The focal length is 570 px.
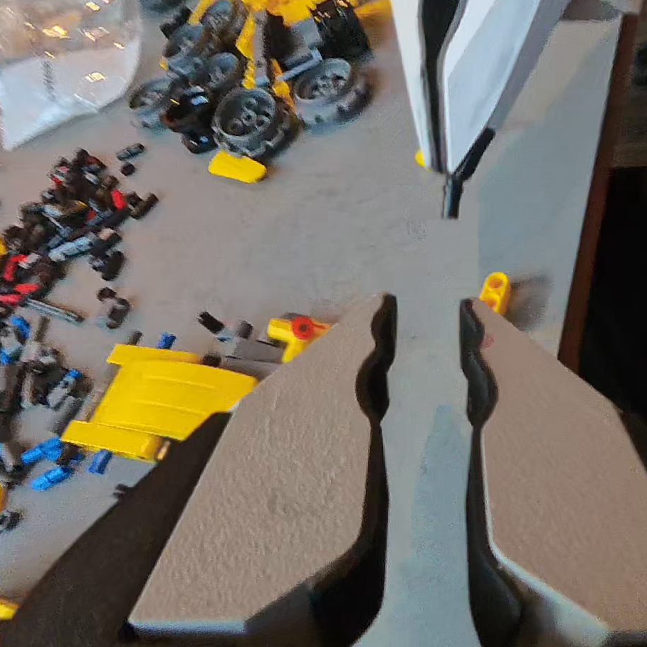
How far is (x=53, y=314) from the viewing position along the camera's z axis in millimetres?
308

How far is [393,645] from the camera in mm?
150

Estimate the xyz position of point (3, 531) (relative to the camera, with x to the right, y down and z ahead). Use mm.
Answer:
(-118, 82, 245)

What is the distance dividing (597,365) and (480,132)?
0.202m

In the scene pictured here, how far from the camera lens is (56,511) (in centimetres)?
24.0

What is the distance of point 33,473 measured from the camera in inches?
10.15

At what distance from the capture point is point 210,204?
1.003ft

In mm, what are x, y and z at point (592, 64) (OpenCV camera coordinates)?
(116, -109, 231)

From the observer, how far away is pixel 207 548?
0.075 m

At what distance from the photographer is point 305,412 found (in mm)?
96

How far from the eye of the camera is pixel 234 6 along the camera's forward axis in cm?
37.6

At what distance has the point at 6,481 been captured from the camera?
0.831ft

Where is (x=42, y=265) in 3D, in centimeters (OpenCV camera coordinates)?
(-14.0, -2.8, 33.6)
